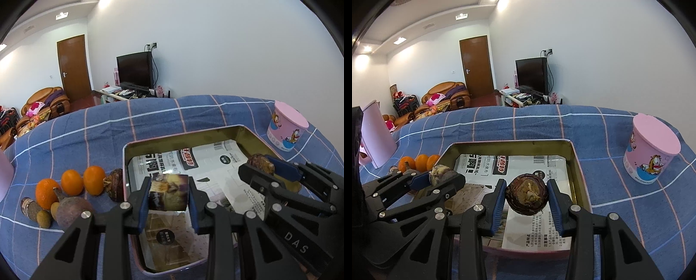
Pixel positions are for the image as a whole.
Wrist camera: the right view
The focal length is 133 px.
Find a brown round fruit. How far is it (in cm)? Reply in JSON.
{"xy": [527, 197], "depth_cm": 10.0}
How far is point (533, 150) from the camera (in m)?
0.208
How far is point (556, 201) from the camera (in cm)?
8.4
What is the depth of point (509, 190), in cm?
10.8
